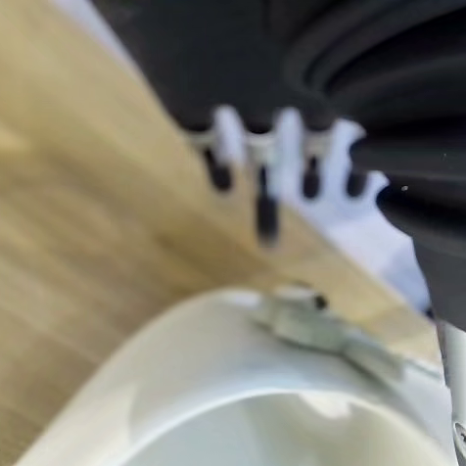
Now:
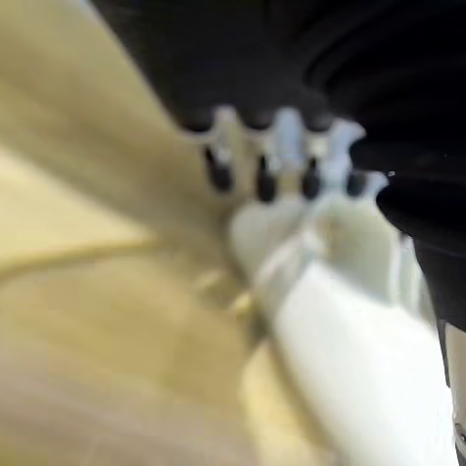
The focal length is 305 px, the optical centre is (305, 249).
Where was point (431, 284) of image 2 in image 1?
on the gripper
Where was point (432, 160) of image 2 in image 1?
on the gripper
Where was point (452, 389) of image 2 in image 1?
on the gripper
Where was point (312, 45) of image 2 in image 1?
on the gripper
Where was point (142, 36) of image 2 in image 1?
on the gripper
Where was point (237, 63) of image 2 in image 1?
on the gripper
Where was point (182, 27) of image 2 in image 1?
on the gripper
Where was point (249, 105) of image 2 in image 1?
on the gripper
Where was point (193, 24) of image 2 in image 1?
on the gripper
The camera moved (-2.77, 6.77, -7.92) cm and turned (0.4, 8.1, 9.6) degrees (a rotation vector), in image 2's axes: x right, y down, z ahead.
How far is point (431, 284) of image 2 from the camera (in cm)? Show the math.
Same point in image 1: it moves with the camera, so can't triangulate
Estimated depth ≈ 9.1 cm
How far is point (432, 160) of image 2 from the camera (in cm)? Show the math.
Same point in image 1: it moves with the camera, so can't triangulate
Estimated depth ≈ 6.2 cm
